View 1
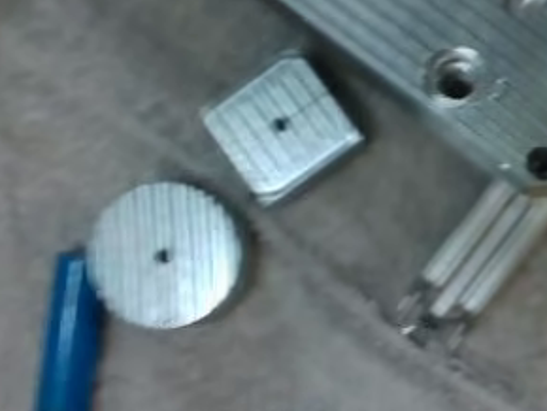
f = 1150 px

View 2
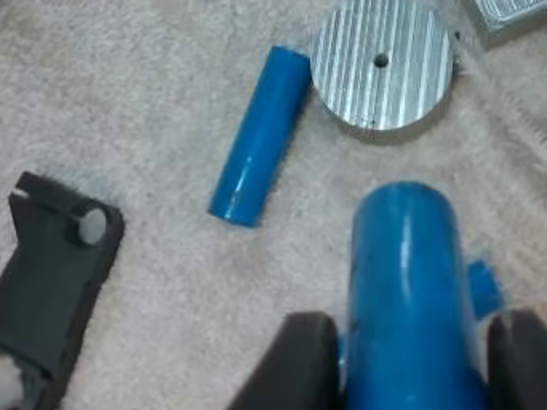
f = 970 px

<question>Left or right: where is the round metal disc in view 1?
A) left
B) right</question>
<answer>A)</answer>
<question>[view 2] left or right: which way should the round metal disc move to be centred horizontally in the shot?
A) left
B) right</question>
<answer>A)</answer>
